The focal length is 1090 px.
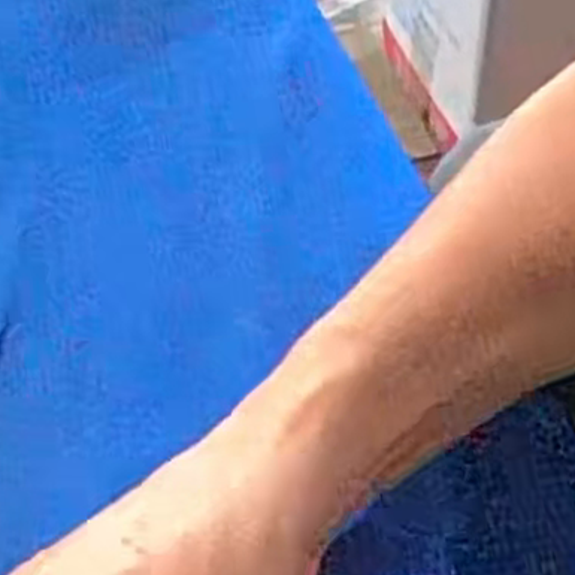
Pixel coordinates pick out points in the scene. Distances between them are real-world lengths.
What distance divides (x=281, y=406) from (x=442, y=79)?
984 mm

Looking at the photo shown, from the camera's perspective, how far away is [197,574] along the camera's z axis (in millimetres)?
285

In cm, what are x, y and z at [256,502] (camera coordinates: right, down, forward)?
(-0.9, 5.7, 29.6)

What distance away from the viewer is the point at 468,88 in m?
1.227

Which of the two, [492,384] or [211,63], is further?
[211,63]

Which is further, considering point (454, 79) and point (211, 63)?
point (454, 79)

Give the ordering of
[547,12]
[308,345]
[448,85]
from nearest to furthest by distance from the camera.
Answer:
[308,345] → [547,12] → [448,85]

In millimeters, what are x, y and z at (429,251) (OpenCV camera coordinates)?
(46, -12, 357)

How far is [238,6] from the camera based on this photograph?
1.929 ft

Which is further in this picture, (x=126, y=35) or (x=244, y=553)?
(x=126, y=35)

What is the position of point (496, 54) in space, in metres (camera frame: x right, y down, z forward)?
(0.218, -0.243, 1.144)

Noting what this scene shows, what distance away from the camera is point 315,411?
1.007ft

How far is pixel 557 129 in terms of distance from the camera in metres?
0.380

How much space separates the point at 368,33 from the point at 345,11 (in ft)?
0.815

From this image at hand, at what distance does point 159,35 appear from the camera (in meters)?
0.603

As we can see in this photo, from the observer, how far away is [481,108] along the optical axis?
3.935 feet

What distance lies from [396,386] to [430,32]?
1012 mm

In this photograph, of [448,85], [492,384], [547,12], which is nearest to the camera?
[492,384]

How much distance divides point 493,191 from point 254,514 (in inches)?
5.54

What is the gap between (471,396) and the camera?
359 millimetres

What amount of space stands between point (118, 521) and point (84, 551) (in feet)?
0.038

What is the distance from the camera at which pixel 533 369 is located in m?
0.377

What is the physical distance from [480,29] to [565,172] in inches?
33.24
